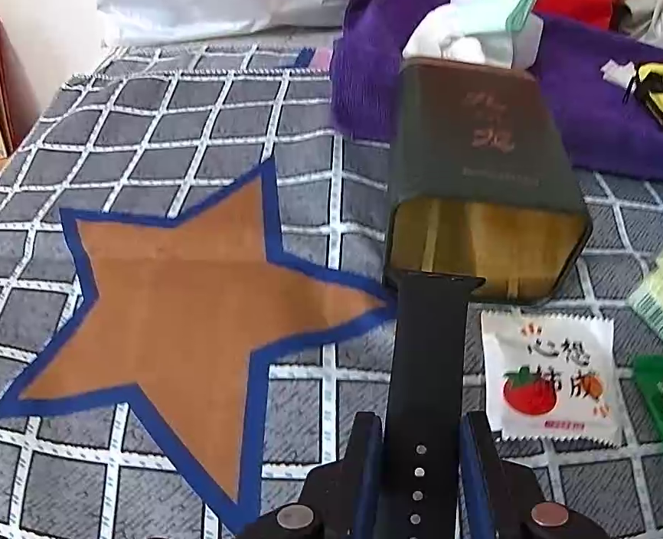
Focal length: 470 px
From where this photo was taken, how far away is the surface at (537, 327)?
19.4 centimetres, roughly.
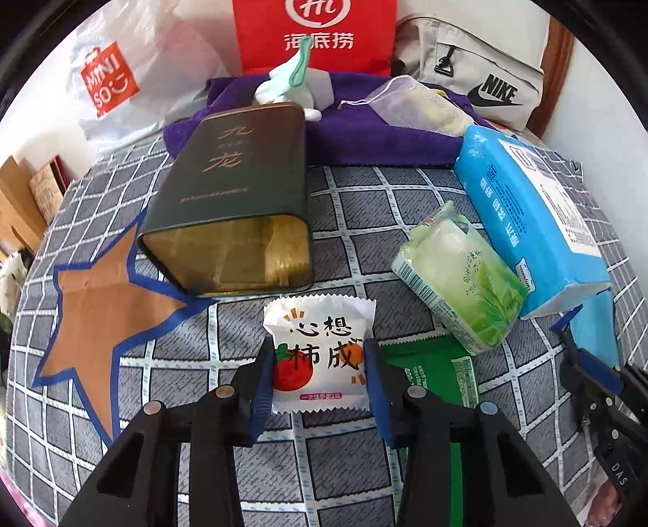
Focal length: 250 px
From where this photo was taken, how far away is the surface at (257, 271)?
12.0 centimetres, roughly.
